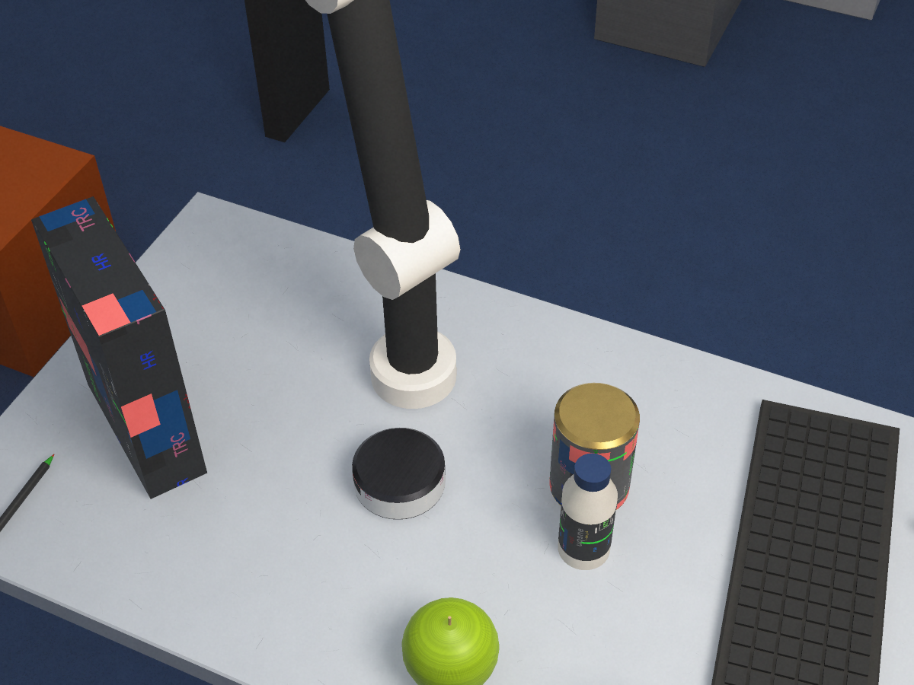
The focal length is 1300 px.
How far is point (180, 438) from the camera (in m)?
1.17
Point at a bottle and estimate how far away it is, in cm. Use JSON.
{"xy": [587, 514], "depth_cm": 108.3}
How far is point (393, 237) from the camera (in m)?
1.13
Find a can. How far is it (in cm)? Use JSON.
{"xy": [594, 431], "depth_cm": 111.0}
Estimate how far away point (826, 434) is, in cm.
122.6
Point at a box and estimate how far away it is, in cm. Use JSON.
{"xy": [122, 344], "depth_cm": 105.4}
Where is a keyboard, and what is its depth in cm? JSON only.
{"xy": [810, 552], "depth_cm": 113.5}
